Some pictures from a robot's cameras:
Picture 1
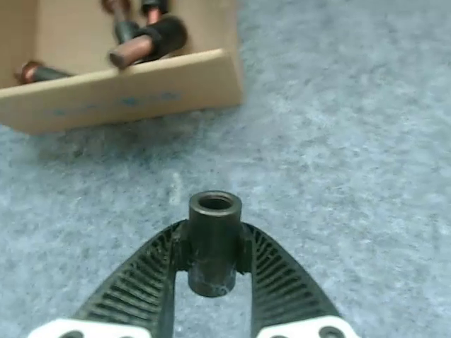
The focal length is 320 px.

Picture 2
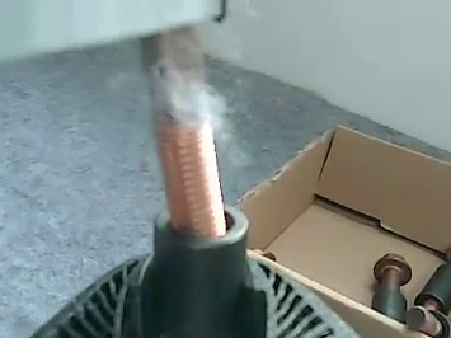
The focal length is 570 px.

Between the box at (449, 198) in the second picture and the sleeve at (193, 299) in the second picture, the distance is 27.8 centimetres.
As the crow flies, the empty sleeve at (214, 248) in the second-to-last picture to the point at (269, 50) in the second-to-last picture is 13.9 centimetres.
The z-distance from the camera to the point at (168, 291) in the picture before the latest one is 8.7 centimetres.
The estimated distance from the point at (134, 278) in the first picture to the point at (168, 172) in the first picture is 10.9 centimetres.
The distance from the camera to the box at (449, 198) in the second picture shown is 34.6 centimetres.
